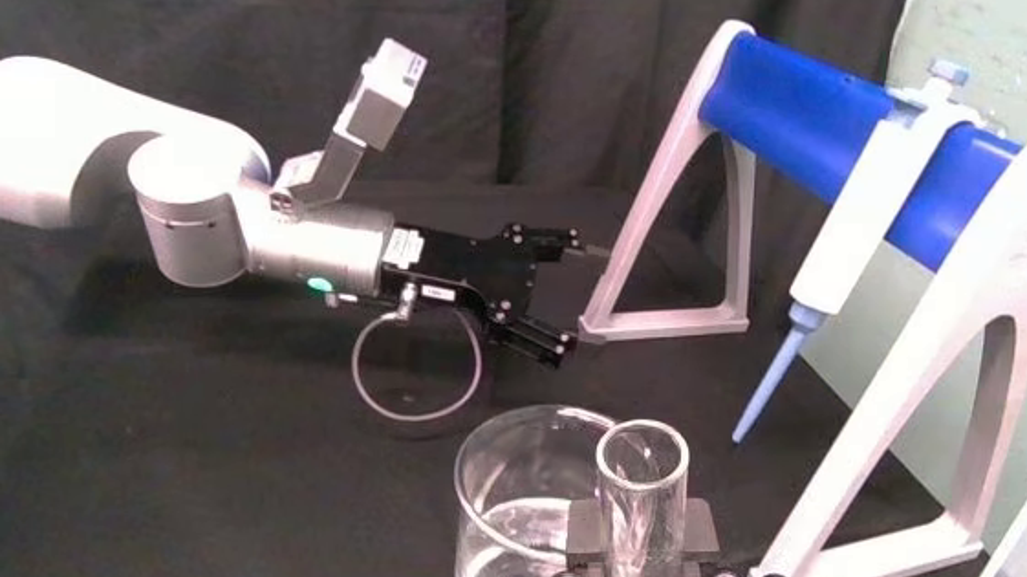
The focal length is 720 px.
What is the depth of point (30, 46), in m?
0.738
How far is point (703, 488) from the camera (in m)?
0.503
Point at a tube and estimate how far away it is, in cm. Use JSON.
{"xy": [641, 451], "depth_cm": 13.6}
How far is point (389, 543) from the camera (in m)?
0.417
